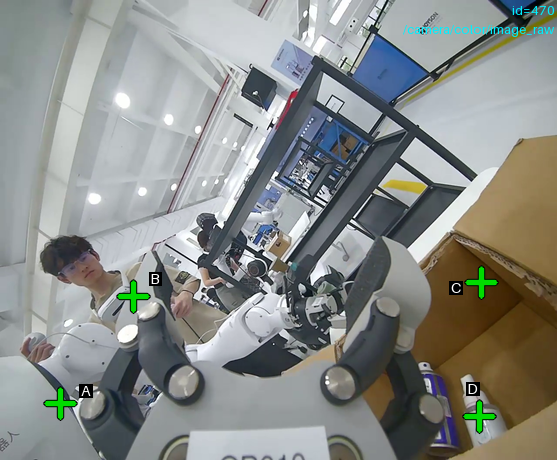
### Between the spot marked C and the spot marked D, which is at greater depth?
the spot marked C

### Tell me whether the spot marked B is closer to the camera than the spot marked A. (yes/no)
yes

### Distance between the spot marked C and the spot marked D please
0.153 meters

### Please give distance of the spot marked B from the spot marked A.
0.473 meters

